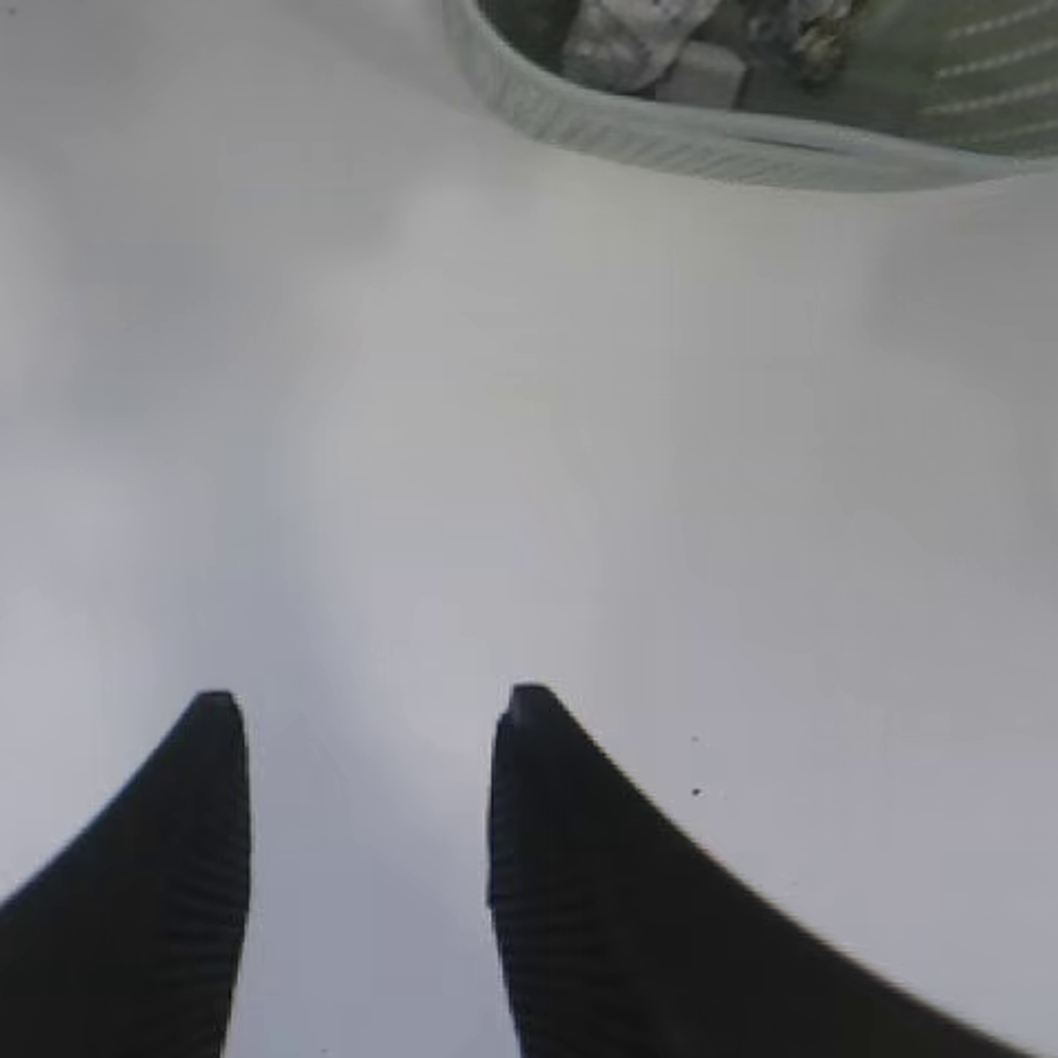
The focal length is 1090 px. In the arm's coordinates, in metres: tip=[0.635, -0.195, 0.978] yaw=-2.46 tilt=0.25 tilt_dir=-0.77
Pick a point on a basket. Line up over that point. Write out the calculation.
Basket: at (496, 54)
Going straight down, the gripper lands at: (373, 466)
Offset right in the image ≈ 0.024 m
Offset up in the image ≈ 0.091 m
Image right, in the arm's axes = (cos(yaw), sin(yaw)) = (cos(-2.46), sin(-2.46)) = (-0.777, -0.630)
Image up, in the arm's axes = (-sin(yaw), cos(yaw)) = (0.630, -0.777)
Move = offset right × image right + offset up × image up = 0.024 × (-0.777, -0.630) + 0.091 × (0.630, -0.777) = (0.039, -0.086) m
Goal = tip + move = (0.635, -0.195) + (0.039, -0.086) = (0.674, -0.281) m
Length of the move = √(0.039² + (-0.086)²) = 0.094 m
Lined up before moving (within 0.02 m)? 0.094 ≥ 0.02, so no
